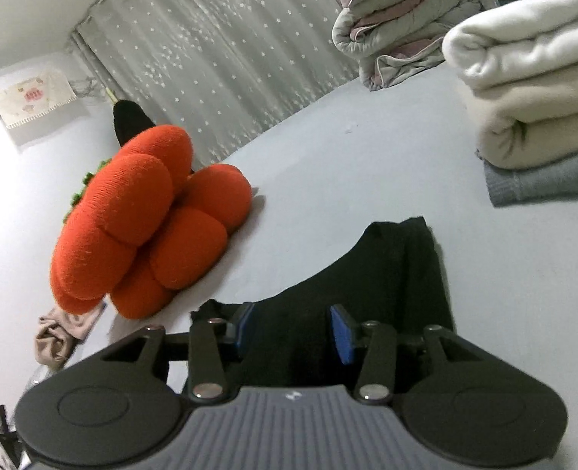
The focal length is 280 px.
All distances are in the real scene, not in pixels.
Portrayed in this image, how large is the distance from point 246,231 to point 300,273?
186 mm

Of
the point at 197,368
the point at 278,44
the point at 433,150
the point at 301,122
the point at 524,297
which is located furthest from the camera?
the point at 278,44

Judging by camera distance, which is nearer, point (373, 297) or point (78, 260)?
point (373, 297)

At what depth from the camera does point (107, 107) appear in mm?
2071

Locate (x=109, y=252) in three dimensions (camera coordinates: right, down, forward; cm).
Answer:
(-22.8, 2.1, 30.7)

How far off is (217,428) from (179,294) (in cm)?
39.3

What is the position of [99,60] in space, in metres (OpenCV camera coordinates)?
(-1.794, -1.653, 1.827)

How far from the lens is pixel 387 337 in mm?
81

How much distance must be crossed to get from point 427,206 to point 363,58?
1.996 ft

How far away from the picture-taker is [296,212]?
368 mm

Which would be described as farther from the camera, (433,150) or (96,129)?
(96,129)

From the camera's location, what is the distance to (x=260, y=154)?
2.878 feet

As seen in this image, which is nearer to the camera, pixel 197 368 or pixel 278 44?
pixel 197 368

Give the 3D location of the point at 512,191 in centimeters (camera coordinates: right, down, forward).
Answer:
(15.7, -3.1, 15.1)

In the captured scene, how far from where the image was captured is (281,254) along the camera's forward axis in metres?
0.309

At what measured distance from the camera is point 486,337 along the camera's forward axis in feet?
0.369

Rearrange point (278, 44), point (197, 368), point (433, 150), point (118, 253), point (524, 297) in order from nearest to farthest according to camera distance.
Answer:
point (197, 368)
point (524, 297)
point (433, 150)
point (118, 253)
point (278, 44)

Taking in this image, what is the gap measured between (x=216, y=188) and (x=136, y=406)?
40.8cm

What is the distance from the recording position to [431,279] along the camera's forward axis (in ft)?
0.497

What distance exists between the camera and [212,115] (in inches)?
83.71

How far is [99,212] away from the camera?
0.289 m

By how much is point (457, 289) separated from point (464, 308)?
0.016 meters

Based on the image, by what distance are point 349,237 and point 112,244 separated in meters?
0.285
